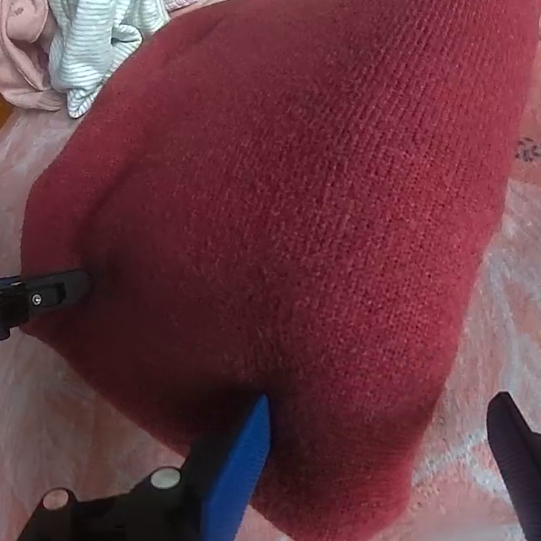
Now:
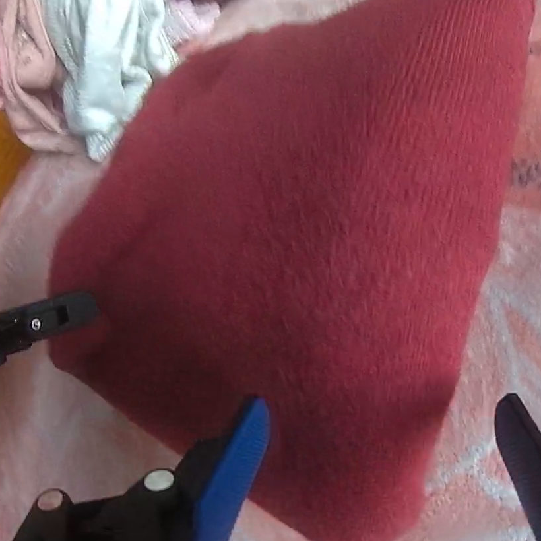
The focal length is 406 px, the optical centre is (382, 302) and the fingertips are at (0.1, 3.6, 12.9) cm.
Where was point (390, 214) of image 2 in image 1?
[395, 157]
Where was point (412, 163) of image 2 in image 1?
[421, 109]
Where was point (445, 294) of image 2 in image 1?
[449, 250]
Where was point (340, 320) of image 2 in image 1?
[330, 267]
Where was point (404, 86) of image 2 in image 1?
[416, 36]
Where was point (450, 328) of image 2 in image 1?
[452, 290]
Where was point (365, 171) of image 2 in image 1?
[370, 111]
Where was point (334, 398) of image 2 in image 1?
[315, 359]
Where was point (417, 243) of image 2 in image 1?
[422, 191]
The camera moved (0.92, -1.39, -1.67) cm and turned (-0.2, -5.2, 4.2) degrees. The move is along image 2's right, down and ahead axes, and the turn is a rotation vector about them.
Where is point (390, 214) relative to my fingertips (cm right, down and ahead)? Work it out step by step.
Match in image 1: (395, 157)
Lens distortion: small
Without the rotation = (395, 157) rotated by (0.2, 5.2, -4.2) degrees = (421, 153)
Disparity in y = 153 - 214 = -61 px
Pixels from centre = 153 - 302 = -149 px
Depth = (focal length * move down - pixels from centre * move ahead) / disparity = (406 * (-1.39) - (-149) * (-1.67)) / (-61) = (-564.34 - 248.83) / (-61) = -813.17 / (-61) = 13.3 cm
Right of the camera = (x - centre x) * depth / focal length = (390 - 382) * 13.3 / 406 = 0.3 cm
Down from the camera = (y - centre y) * depth / focal length = (214 - 302) * 13.3 / 406 = -2.9 cm
From the fingertips = (right, down, depth) - fingertips = (0.3, -2.9, 13.3) - (0.1, 3.6, 12.9) = (0.2, -6.5, 0.4) cm
Between the fingers? no
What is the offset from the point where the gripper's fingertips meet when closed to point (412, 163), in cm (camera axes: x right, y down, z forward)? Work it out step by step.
Match in image 1: (421, 109)
Lens distortion: too large to triangulate
Depth by eye ≈ 13.3 cm
Right of the camera ≈ 1.0 cm
Down from the camera ≈ -4.8 cm
From the fingertips = (right, down, depth) - fingertips = (1.0, -4.8, 13.3) - (0.1, 3.6, 12.9) = (0.9, -8.4, 0.4) cm
Between the fingers? no
